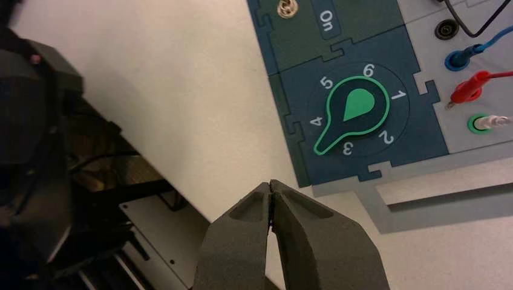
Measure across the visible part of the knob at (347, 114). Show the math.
Real size ≈ 3.9 cm
Edge pixels: (334, 86), (356, 134)
Size in the image = sqrt((356 - 334)^2 + (134 - 86)^2) = 53 px
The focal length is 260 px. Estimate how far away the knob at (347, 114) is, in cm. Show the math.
Depth = focal length * real size / size in the image = 260 * 3.9 / 53 = 19.1 cm
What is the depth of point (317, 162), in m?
0.21
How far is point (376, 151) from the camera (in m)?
0.20
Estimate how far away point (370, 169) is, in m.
0.20
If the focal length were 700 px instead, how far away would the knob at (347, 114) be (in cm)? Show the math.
Depth = focal length * real size / size in the image = 700 * 3.9 / 53 = 51.5 cm
